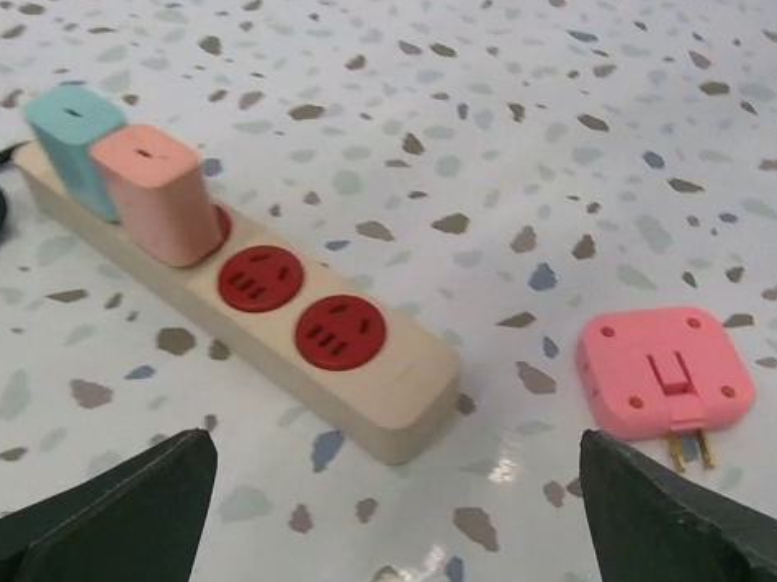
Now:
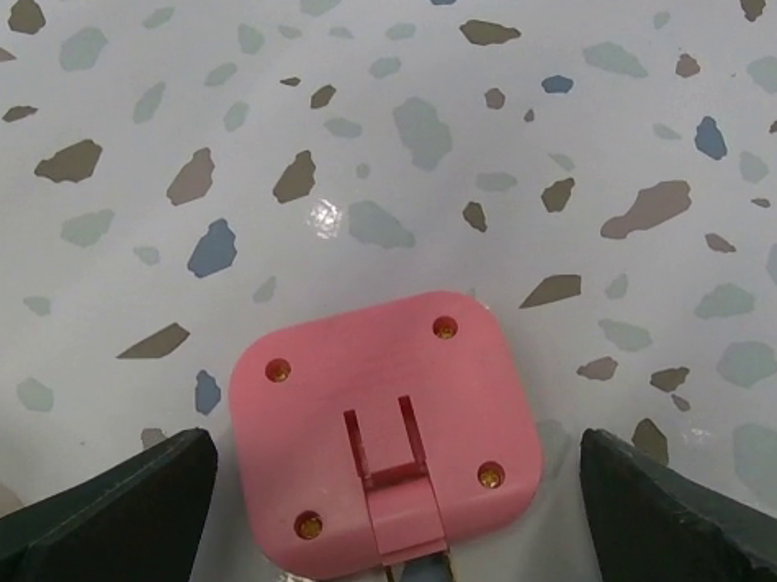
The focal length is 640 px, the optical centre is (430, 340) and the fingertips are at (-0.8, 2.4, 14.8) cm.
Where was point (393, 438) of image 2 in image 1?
[674, 369]
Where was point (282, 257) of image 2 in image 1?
[582, 286]
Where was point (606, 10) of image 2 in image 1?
[752, 182]
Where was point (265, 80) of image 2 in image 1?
[558, 195]
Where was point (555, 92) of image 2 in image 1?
[727, 221]
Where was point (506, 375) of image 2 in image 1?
[730, 348]
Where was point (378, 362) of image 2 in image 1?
[660, 334]
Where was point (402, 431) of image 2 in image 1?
[678, 367]
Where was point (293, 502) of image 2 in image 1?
[627, 392]
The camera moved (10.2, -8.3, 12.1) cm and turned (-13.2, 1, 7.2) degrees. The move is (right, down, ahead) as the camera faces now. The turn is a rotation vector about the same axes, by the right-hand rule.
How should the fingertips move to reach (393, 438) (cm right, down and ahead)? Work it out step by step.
Match in image 1: (674, 369)
Lens distortion: small
With the camera's turn undone = (674, 369) rotated by (13.2, -1, -7.2) degrees = (659, 190)
Disparity in x = 659 - 393 = 266 px
Pixels from centre = 659 - 430 = 229 px
Depth = (focal length * move right - pixels from centre * move ahead) / disparity = (640 * 10.2 - 229 * 12.1) / 266 = (6528 - 2770.9) / 266 = 3757.1 / 266 = 14.1 cm
Right of the camera = (x - centre x) * depth / focal length = (393 - 430) * 14.1 / 640 = -0.8 cm
Down from the camera = (y - centre y) * depth / focal length = (438 - 340) * 14.1 / 640 = 2.2 cm
From the fingertips = (right, down, depth) - fingertips = (-0.8, 2.2, 14.1) - (-0.8, 2.4, 14.8) = (0.0, -0.2, -0.7) cm
Between the fingers? yes
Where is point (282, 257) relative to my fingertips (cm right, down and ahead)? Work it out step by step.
Match in image 1: (582, 286)
Lens distortion: small
With the camera's turn undone = (582, 286) rotated by (13.2, -1, -7.2) degrees = (560, 113)
Disparity in x = 560 - 282 = 278 px
Pixels from centre = 560 - 430 = 130 px
Depth = (focal length * move right - pixels from centre * move ahead) / disparity = (640 * 10.2 - 130 * 12.1) / 278 = (6528 - 1573) / 278 = 4955 / 278 = 17.8 cm
Right of the camera = (x - centre x) * depth / focal length = (282 - 430) * 17.8 / 640 = -4.1 cm
Down from the camera = (y - centre y) * depth / focal length = (257 - 340) * 17.8 / 640 = -2.3 cm
From the fingertips = (right, down, depth) - fingertips = (-4.1, -2.3, 17.8) - (-0.8, 2.4, 14.8) = (-3.3, -4.7, 3.0) cm
Between the fingers? no
